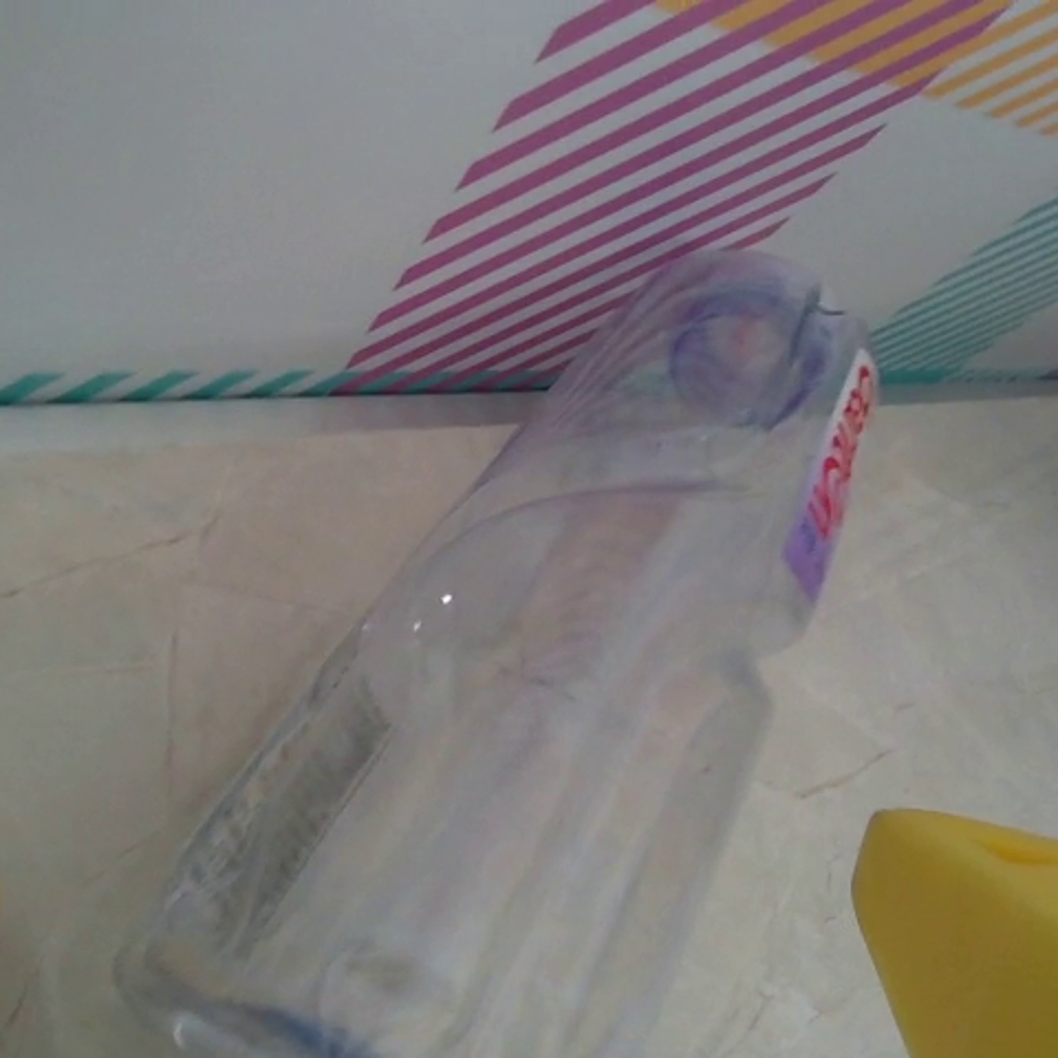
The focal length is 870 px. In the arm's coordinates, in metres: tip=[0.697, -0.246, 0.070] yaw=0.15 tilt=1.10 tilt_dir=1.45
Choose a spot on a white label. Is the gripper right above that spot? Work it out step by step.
White label: pixel (836, 463)
Where the gripper would land: (303, 913)
Error right in the picture: about 0.062 m
Error up in the picture: about 0.060 m
Picture right, in the arm's axes = (cos(yaw), sin(yaw)) = (cos(0.15), sin(0.15)) = (0.989, 0.149)
Picture up, in the arm's axes = (-sin(yaw), cos(yaw)) = (-0.149, 0.989)
Move = error right * picture right + error up * picture up = 0.062 * (0.989, 0.149) + 0.060 * (-0.149, 0.989) = (0.052, 0.069) m
Goal = tip + move = (0.697, -0.246) + (0.052, 0.069) = (0.749, -0.177) m
Length of the move = sqrt(0.052^2 + 0.069^2) = 0.086 m
Lined up (within 0.02 m)? 0.086 >= 0.02, so no
